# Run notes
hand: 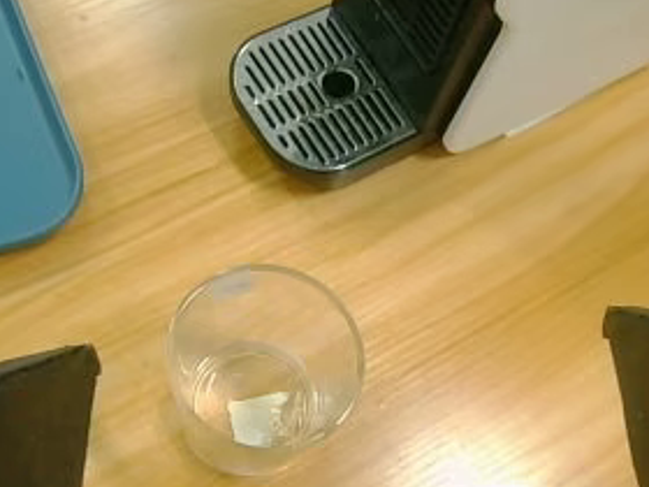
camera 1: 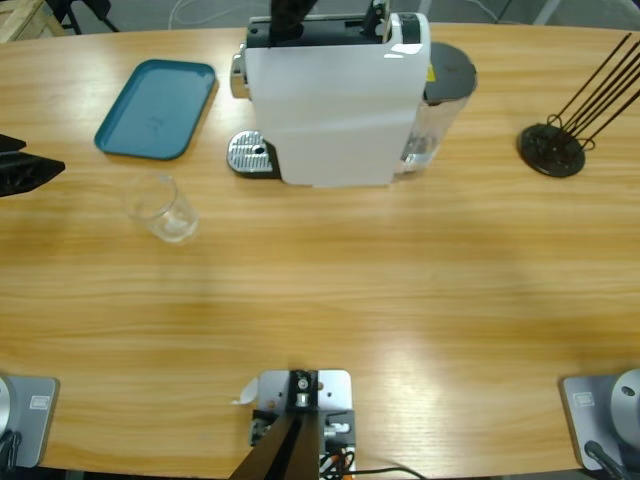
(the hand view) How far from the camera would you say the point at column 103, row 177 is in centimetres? around 35.7 cm
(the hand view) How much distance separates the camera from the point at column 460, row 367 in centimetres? around 34.8 cm
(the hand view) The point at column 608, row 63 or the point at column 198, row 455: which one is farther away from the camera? the point at column 608, row 63
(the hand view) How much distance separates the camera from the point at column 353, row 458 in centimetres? around 31.6 cm
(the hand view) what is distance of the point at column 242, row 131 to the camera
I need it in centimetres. around 38.5 cm
